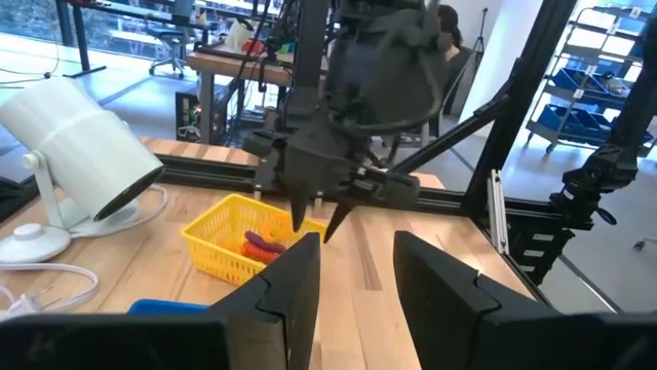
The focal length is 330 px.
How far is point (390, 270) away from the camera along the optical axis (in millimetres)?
473

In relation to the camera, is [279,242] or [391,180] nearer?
[391,180]

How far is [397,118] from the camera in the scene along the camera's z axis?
0.776 ft

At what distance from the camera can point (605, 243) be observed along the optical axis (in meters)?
2.412

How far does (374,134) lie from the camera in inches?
9.68

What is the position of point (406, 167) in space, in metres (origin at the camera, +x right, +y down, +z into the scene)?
(0.134, -0.038, 0.594)

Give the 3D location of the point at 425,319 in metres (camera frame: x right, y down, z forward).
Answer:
(0.023, 0.032, 0.081)

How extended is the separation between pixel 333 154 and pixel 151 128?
285.5cm

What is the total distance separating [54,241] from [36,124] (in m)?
0.133

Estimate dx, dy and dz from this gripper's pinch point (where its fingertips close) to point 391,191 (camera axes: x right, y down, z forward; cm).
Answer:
(4.6, -1.6, 19.5)

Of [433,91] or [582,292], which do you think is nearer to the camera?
[433,91]

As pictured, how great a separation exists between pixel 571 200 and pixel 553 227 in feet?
0.234

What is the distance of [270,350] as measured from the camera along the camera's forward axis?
4.9 cm

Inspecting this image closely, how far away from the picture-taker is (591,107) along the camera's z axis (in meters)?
3.887

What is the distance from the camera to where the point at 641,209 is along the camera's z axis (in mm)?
3143

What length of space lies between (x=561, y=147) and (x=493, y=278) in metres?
4.655

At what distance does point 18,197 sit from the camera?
17.24 inches

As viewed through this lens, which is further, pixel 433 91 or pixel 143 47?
pixel 143 47

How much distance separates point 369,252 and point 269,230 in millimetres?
152

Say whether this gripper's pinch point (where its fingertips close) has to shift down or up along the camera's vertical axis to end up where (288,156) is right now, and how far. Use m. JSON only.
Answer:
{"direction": "up", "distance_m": 0.045}

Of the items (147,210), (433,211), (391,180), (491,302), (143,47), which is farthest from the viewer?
(143,47)

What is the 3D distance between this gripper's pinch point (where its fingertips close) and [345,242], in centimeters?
40.9

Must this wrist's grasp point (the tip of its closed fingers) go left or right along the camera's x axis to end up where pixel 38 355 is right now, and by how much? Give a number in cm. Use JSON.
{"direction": "left", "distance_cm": 4.1}

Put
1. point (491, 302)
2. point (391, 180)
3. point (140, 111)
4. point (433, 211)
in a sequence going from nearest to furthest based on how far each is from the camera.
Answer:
point (491, 302) < point (391, 180) < point (433, 211) < point (140, 111)

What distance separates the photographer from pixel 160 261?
410 mm

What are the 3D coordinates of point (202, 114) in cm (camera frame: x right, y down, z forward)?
(-73.6, -42.3, 190.8)

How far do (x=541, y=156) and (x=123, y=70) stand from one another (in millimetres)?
5047
